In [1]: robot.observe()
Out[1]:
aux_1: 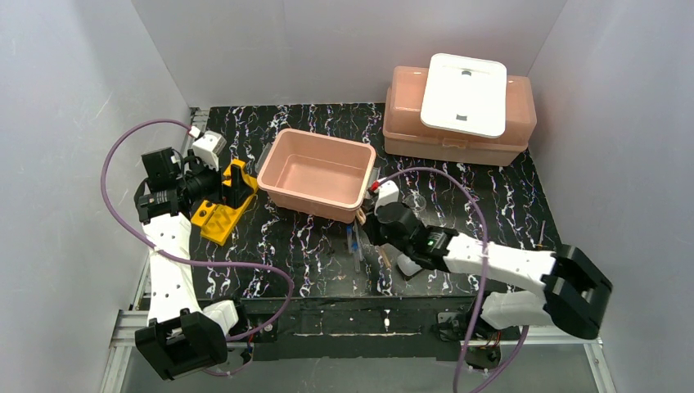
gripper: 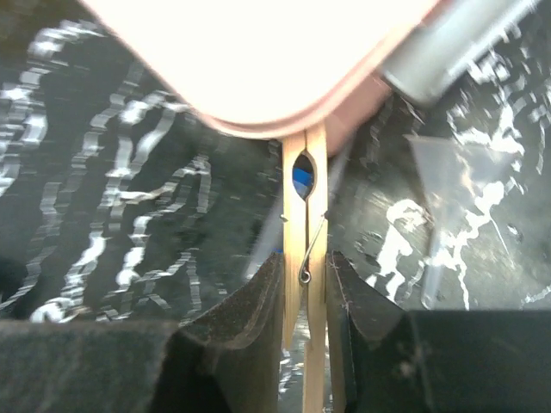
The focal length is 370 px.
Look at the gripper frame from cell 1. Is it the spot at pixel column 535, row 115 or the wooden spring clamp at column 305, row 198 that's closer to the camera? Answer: the wooden spring clamp at column 305, row 198
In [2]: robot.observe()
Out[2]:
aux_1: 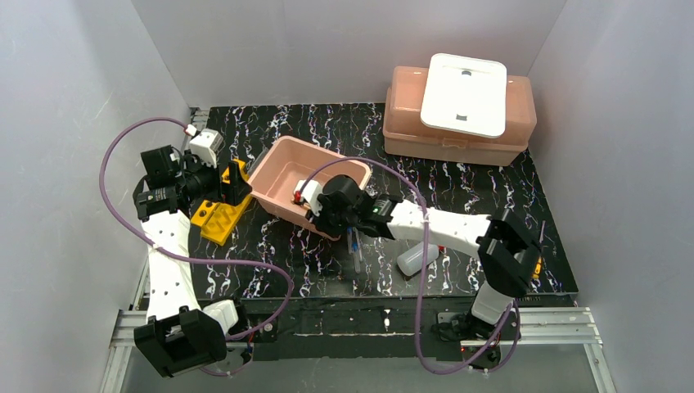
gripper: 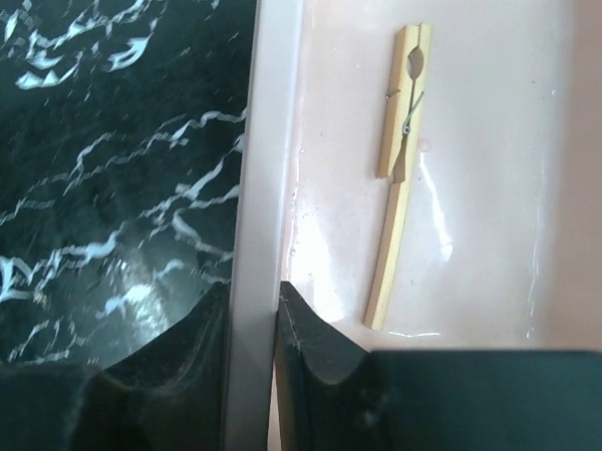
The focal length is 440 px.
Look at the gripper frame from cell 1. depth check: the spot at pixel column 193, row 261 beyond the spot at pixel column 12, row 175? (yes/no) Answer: no
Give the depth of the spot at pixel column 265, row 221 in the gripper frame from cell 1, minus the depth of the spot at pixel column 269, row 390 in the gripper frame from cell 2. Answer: 15.0 centimetres
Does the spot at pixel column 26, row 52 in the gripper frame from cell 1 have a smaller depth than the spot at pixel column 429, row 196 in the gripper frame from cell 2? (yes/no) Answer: no
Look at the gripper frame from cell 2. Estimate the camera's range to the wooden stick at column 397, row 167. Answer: 26.0 centimetres
